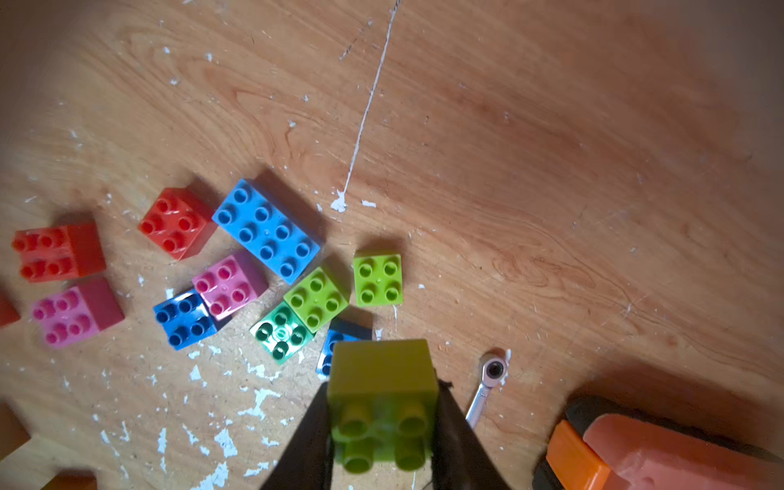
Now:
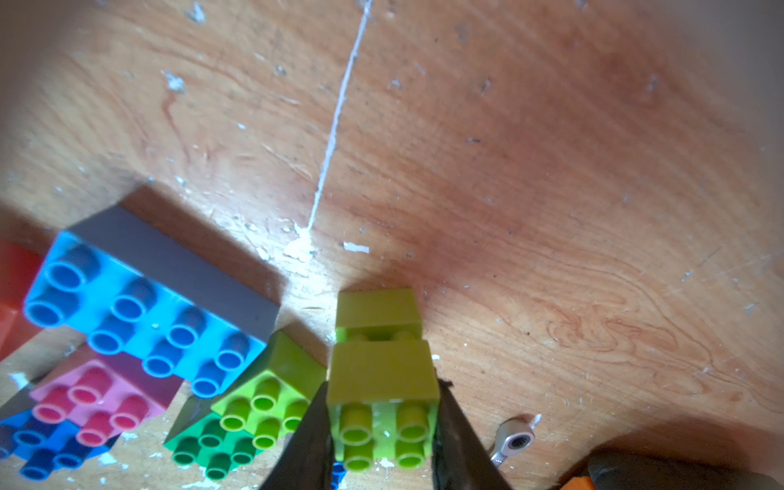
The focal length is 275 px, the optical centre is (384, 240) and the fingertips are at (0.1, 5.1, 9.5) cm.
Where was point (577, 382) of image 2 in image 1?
[530, 316]
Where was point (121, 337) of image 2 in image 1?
[253, 232]
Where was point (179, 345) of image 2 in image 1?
[278, 240]
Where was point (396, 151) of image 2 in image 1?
[387, 150]
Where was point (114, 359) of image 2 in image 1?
[241, 254]
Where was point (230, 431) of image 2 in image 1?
[293, 310]
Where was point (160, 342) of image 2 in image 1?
[268, 241]
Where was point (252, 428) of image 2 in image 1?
[306, 310]
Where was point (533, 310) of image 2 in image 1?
[479, 249]
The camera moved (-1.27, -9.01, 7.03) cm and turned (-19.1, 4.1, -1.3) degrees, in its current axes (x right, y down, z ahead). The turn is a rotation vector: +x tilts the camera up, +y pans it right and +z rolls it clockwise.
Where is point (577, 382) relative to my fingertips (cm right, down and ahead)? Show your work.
Same point in image 1: (530, 316)
Lens distortion: small
With the camera's turn undone = (530, 316) rotated by (19.1, -4.1, 1.3) degrees = (500, 224)
Shift in y = 224 − 382 = -158 px
Pixels from centre = 224 − 240 = -16 px
Depth = (focal length × move down − pixels from centre × move ahead) / shift = (275 × (-9.01) − (-16) × 7.03) / (-158) = (-2477.75 − (-112.48)) / (-158) = -2365.27 / (-158) = 15.0 cm
Right of the camera ≈ 10.6 cm
Down from the camera ≈ 7.3 cm
From the fingertips = (right, down, depth) − fingertips = (10.6, 7.3, 15.0) − (0.1, 5.1, 9.5) = (10.5, 2.2, 5.5) cm
If I closed now, would that point be between the fingertips? no
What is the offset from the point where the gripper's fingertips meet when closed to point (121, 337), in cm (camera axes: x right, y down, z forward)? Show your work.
Same point in image 1: (253, 232)
Lens distortion: small
With the camera's turn undone = (253, 232) rotated by (19.1, -4.1, 1.3) degrees = (218, 130)
Shift in y = 130 − 337 = -207 px
Pixels from centre = 130 − 240 = -110 px
Depth = (focal length × move down − pixels from centre × move ahead) / shift = (275 × (-9.01) − (-110) × 7.03) / (-207) = (-2477.75 − (-773.3)) / (-207) = -1704.45 / (-207) = 8.2 cm
Right of the camera ≈ -7.8 cm
Down from the camera ≈ 2.7 cm
From the fingertips = (right, down, depth) − fingertips = (-7.8, 2.7, 8.2) − (0.1, 5.1, 9.5) = (-7.9, -2.4, -1.3) cm
If I closed now, would that point be between the fingertips? no
